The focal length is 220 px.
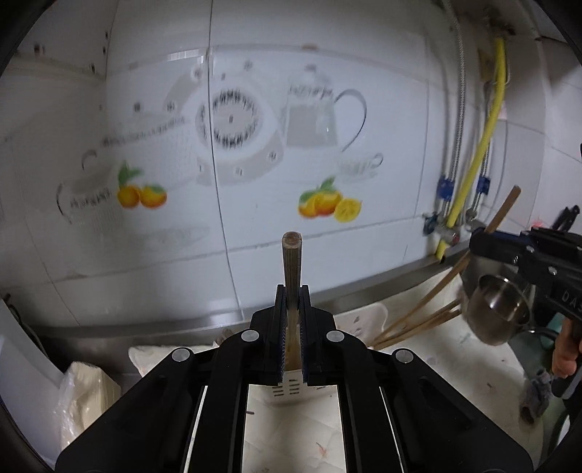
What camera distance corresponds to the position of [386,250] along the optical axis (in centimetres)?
39.0

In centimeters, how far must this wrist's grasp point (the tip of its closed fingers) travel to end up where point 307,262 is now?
21.0

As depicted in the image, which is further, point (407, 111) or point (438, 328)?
point (438, 328)

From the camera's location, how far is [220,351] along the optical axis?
69mm

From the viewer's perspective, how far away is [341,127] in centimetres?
25.7

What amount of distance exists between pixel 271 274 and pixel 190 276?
0.118 metres

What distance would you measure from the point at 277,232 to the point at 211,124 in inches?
6.34

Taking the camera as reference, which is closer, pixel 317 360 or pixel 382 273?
pixel 317 360

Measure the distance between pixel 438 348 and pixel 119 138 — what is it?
2.050 ft

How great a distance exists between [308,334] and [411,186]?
1.146ft

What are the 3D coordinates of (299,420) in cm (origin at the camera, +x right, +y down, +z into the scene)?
(1.1, 28.9, 26.0)

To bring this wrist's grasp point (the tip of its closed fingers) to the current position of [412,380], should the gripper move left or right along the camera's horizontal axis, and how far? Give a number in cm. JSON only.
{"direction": "right", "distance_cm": 3.7}

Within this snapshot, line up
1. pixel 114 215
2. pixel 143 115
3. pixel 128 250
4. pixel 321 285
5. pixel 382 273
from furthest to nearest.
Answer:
pixel 382 273, pixel 321 285, pixel 128 250, pixel 114 215, pixel 143 115

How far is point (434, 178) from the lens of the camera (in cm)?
35.1

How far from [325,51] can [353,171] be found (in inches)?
6.57

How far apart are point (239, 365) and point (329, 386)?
0.966ft

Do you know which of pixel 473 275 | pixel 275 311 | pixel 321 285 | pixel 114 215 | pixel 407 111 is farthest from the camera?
pixel 473 275

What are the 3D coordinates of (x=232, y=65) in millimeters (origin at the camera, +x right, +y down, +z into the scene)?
(-65, -181, 183)

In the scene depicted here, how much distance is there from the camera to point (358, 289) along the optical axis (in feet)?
1.245

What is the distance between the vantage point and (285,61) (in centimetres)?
19.8

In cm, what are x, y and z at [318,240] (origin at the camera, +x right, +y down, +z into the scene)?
(3.7, 0.8, 32.6)

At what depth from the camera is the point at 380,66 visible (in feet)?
0.746

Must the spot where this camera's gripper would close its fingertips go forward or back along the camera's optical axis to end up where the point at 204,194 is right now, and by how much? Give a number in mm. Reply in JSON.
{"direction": "forward", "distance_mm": 113}

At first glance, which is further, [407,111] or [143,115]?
[407,111]

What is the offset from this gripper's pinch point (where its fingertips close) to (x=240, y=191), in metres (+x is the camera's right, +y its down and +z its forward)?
(-0.061, -0.086, 0.125)

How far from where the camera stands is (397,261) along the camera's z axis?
41.7cm

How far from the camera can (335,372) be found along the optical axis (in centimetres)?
6.4
